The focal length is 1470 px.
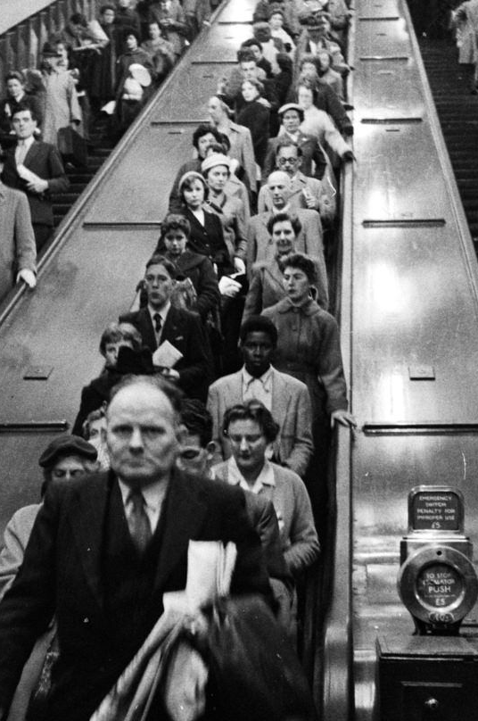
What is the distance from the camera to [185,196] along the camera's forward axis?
10238 mm

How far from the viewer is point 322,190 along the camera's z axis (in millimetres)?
11311

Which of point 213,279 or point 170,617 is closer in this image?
point 170,617

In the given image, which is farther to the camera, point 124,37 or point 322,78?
point 124,37

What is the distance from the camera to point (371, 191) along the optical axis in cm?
1289

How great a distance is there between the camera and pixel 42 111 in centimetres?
1547

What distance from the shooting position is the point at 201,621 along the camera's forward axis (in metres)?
3.04

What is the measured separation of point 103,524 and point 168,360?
4.63 metres

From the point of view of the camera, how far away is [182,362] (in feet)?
25.9

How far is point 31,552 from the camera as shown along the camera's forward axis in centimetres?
327

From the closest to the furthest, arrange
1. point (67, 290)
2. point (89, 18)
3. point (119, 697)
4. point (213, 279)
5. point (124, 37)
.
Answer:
point (119, 697) < point (213, 279) < point (67, 290) < point (124, 37) < point (89, 18)

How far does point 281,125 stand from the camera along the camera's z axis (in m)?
13.3

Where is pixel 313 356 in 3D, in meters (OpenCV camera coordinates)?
(0.40, -0.02, 7.96)

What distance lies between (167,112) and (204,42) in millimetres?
4469

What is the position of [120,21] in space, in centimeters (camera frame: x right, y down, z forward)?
(-156, -445, 1948)

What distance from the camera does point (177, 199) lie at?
10613 mm

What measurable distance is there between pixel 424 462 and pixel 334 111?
6.23 metres

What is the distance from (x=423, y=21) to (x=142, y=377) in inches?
793

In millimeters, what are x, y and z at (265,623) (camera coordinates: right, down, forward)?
(56, 558, 3120)

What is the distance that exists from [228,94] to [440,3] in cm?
905

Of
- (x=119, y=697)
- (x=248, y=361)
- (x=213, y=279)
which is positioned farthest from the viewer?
(x=213, y=279)

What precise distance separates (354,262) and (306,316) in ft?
11.2
